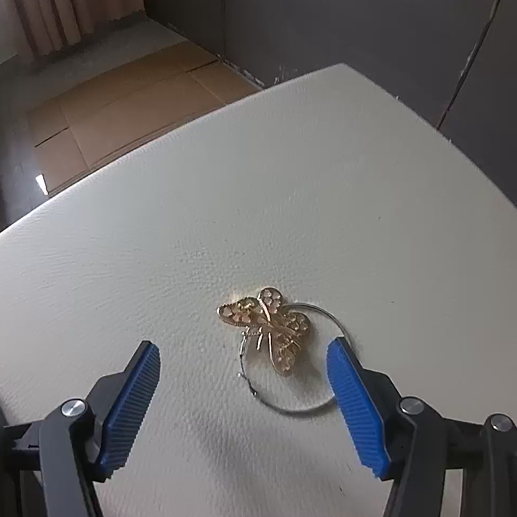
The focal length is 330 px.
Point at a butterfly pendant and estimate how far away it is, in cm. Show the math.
Position in the image: (260, 315)
Opposite edges: (242, 297), (299, 351)
Apparent span = sqrt((299 - 242)^2 + (351 - 297)^2) = 79 px
True span: about 3.5 cm
Depth = focal length * true span / apparent span = 330 * 3.5 / 79 = 14.6 cm
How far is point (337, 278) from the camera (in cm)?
15.6
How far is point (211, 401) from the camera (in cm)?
12.9
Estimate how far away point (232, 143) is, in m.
0.194
